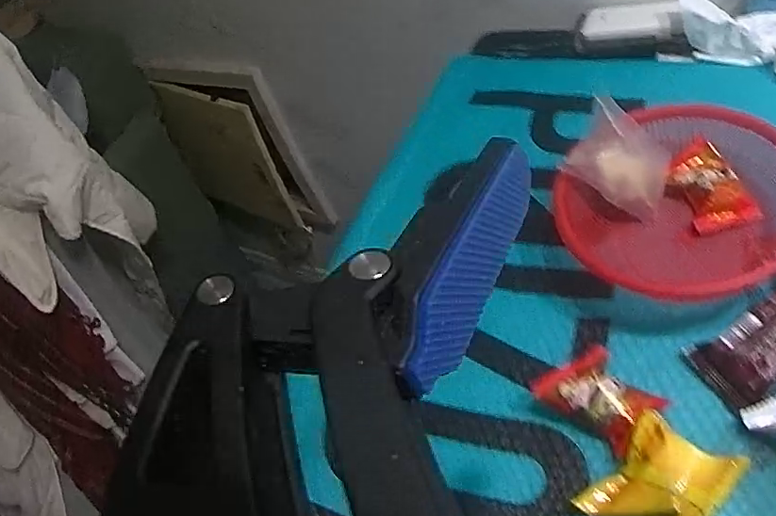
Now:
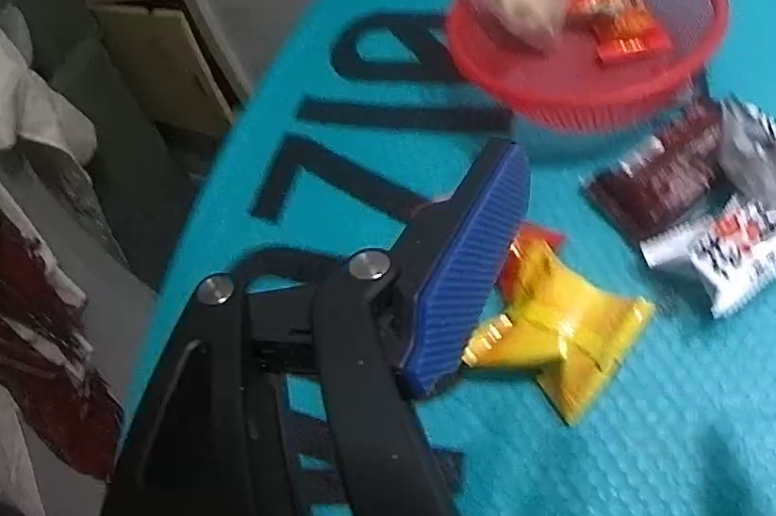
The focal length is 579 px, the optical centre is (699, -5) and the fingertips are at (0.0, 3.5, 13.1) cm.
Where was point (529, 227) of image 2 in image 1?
[636, 393]
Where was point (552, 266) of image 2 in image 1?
[663, 433]
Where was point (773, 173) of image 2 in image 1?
out of view
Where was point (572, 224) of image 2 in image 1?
[675, 388]
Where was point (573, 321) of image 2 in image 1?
[684, 481]
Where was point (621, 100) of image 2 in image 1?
[715, 268]
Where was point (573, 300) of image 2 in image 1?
[684, 463]
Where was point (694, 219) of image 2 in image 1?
out of view
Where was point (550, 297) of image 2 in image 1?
[664, 461]
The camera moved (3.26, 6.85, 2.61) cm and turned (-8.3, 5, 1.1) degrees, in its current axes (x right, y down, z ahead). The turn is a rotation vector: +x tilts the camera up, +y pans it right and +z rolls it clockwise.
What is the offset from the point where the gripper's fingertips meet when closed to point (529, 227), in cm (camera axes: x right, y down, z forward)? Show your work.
In image 1: (636, 393)
Lens distortion: too large to triangulate
Depth by eye ≈ 27.6 cm
Right of the camera ≈ -8.9 cm
Down from the camera ≈ 12.2 cm
Offset = (right, down, depth) - fingertips = (-8.9, 12.2, 27.6) - (0.0, 3.5, 13.1) = (-8.9, 8.7, 14.5) cm
Between the fingers? no
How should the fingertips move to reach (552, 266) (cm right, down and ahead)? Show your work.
In image 1: (663, 433)
Lens distortion: too large to triangulate
Depth by eye ≈ 24.3 cm
Right of the camera ≈ -6.9 cm
Down from the camera ≈ 12.7 cm
Offset = (right, down, depth) - fingertips = (-6.9, 12.7, 24.3) - (0.0, 3.5, 13.1) = (-6.9, 9.2, 11.2) cm
Between the fingers? no
